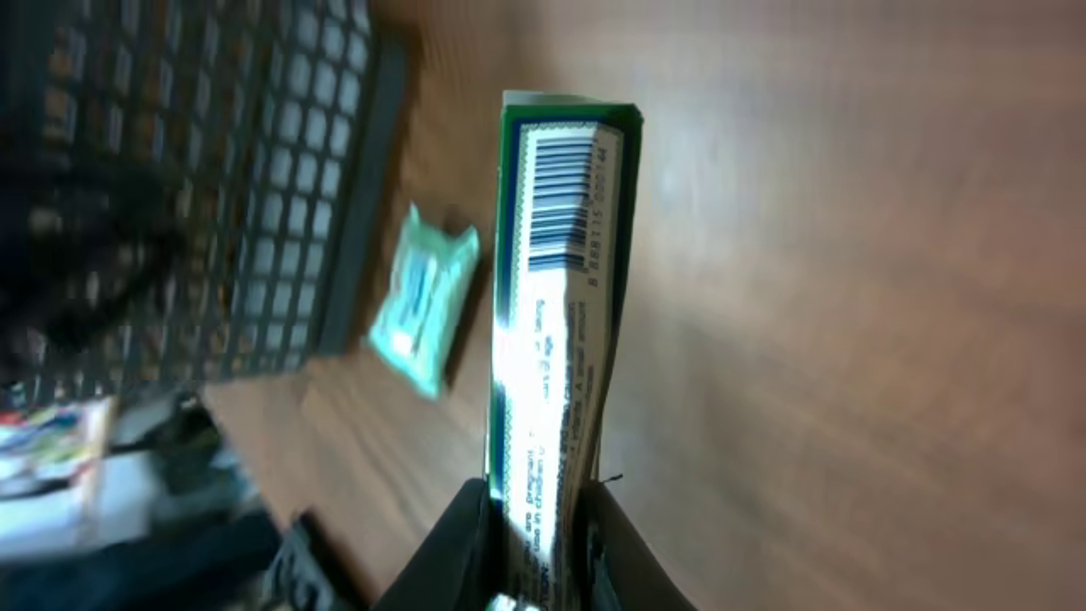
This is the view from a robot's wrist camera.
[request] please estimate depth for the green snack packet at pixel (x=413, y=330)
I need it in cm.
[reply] About 41.2 centimeters from the camera.
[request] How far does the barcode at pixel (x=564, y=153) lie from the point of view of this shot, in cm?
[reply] 8.3 centimeters, roughly.
